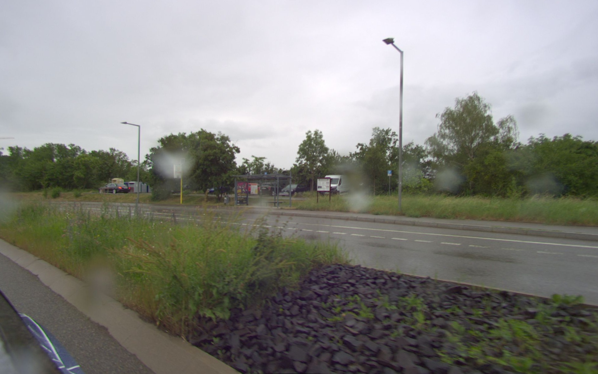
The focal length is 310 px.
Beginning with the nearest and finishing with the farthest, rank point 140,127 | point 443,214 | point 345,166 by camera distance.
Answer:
1. point 443,214
2. point 140,127
3. point 345,166

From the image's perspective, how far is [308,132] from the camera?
35.7m

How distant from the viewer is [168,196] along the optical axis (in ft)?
108

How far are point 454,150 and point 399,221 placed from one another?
28.3 m

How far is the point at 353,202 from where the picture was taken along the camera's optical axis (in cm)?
2107

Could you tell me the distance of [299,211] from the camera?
20.3 m

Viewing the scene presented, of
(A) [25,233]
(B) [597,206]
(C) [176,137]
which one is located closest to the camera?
(A) [25,233]

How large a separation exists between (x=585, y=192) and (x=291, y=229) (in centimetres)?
2579

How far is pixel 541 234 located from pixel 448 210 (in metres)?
4.40

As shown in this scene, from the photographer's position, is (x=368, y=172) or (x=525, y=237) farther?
(x=368, y=172)

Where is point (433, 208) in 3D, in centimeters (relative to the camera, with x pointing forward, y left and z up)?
(1462, -653, -102)

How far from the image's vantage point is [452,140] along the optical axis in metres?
36.7

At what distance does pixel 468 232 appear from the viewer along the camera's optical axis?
10.7 meters

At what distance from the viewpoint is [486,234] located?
33.1 ft

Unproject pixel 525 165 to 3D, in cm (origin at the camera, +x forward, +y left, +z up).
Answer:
(2596, -1933, 162)

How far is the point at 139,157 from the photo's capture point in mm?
33638

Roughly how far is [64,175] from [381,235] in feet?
197

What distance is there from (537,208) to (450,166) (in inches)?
1108

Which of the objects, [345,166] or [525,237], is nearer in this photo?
[525,237]

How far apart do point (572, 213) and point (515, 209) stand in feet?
5.62

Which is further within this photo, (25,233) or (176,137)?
(176,137)

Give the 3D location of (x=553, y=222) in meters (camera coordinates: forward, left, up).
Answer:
(10.95, -9.14, -1.26)

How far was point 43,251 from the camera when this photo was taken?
273 inches
